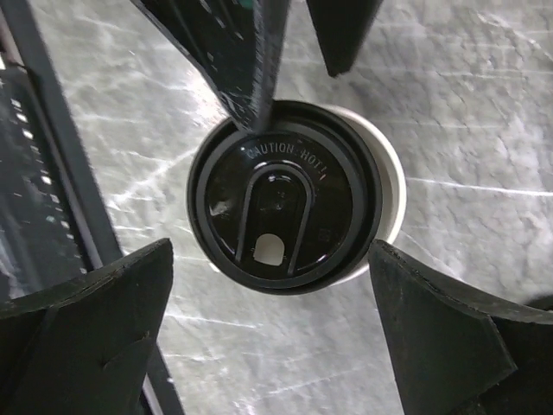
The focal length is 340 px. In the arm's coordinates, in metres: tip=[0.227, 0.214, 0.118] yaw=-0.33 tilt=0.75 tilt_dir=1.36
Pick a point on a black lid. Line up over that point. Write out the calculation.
Black lid: at (298, 181)
Going straight down, the gripper lands at: (270, 247)
Error right in the image ≈ 0.012 m
Error up in the image ≈ 0.029 m
Image right, in the arm's axes = (cos(yaw), sin(yaw)) = (cos(-0.33), sin(-0.33)) = (0.946, -0.324)
Image up, in the arm's axes = (-sin(yaw), cos(yaw)) = (0.324, 0.946)
Move = error right × image right + error up × image up = 0.012 × (0.946, -0.324) + 0.029 × (0.324, 0.946) = (0.021, 0.024) m
Target = tip + move = (0.227, 0.214) + (0.021, 0.024) = (0.248, 0.238) m
Distance to move = √(0.021² + 0.024²) = 0.032 m
Lined up before the move (within 0.02 m)? 0.032 ≥ 0.02, so no
